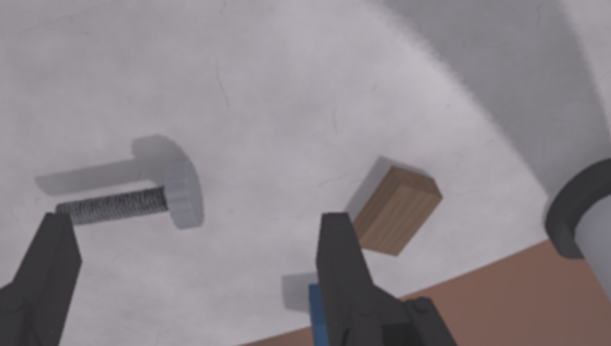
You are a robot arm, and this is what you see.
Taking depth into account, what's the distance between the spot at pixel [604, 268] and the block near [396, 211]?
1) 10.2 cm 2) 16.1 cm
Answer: 2
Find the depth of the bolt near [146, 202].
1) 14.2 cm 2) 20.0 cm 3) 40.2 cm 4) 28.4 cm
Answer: 4
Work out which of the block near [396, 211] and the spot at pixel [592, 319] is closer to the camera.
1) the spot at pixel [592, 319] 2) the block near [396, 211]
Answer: 2
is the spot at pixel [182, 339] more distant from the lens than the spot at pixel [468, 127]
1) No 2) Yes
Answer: 2
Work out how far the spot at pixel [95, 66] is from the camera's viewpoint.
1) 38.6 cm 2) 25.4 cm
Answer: 2
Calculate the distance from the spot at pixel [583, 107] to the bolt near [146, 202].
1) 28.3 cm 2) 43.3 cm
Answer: 1
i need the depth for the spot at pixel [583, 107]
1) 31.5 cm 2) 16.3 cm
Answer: 1
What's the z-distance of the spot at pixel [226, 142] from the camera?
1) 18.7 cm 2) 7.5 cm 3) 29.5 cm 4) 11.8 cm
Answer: 3
